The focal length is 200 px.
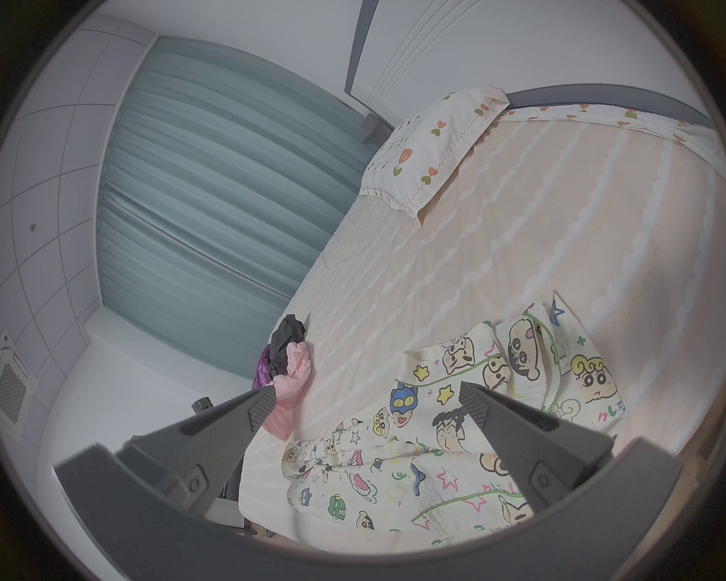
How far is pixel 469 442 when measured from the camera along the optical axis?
0.116m

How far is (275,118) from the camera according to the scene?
3.460 feet

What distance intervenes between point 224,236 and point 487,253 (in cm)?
186.5

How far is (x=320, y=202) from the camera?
1454 millimetres

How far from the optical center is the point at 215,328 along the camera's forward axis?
1.908 metres

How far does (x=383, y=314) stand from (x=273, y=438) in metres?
0.685

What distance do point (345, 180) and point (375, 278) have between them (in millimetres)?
1249

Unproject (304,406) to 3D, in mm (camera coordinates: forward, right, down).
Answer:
(507, -169, 333)

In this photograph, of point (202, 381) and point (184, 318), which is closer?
point (184, 318)

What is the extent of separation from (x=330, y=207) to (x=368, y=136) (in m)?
0.627

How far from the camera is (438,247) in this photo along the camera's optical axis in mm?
339

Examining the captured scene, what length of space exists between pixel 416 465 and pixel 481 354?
0.437ft

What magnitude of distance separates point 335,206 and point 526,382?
5.259 ft

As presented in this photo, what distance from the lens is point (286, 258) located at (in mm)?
1652

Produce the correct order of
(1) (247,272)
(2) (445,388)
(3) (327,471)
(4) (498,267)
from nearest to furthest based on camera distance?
1. (2) (445,388)
2. (4) (498,267)
3. (3) (327,471)
4. (1) (247,272)

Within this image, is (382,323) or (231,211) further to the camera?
(231,211)

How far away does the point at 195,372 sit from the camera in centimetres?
199.7

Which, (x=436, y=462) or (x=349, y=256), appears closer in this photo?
(x=436, y=462)

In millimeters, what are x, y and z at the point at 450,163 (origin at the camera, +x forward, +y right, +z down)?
(372, 199, -287)

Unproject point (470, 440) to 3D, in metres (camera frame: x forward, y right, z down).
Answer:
(0.116, 0.083, 0.115)

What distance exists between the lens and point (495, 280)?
21.7 centimetres

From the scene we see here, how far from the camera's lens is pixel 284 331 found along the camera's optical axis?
29.66 inches

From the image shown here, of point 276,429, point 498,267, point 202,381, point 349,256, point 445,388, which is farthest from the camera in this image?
point 202,381
